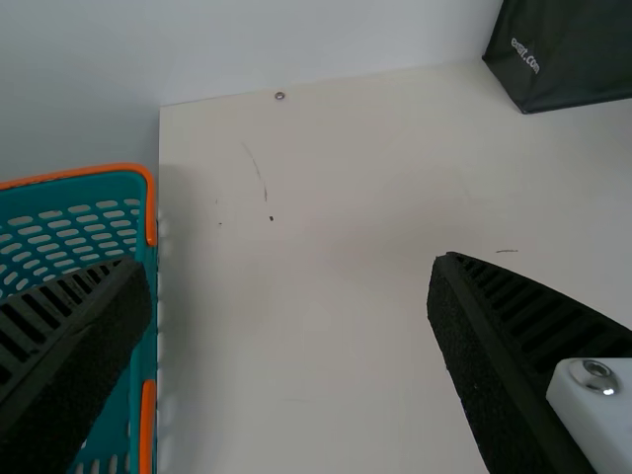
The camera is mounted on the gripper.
Prompt: Tell me which of the point at (x=101, y=117) and the point at (x=508, y=446) is more distant from the lens.
Response: The point at (x=101, y=117).

Prompt: Please verify whether the lens is less than 2 inches from the point at (x=98, y=335). Return a boolean.
Response: False

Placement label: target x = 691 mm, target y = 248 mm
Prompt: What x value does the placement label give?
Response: 691 mm

Prompt: What's the distance from my viewpoint to the point at (x=344, y=313)? No need to be exact. Write numbers in words.
Response: Fifteen inches.

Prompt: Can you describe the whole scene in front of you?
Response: A mostly bare white tabletop with a few dark marks fills the middle of the view. A teal basket with orange trim is at the left, and a black item with white lettering is in the top right corner. Two dark, ribbed gripper fingers reach in from the lower left and right.

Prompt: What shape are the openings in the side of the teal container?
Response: Rounded rectangles

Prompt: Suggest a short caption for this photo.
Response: Gripper over a scuffed white table

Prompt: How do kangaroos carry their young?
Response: Mother kangaroos carry their joeys in a pouch on their belly.

Prompt: What is the distance between the camera and the basket @ (x=109, y=219)? No need to be exact. Write numbers in words.
Response: Nineteen inches.

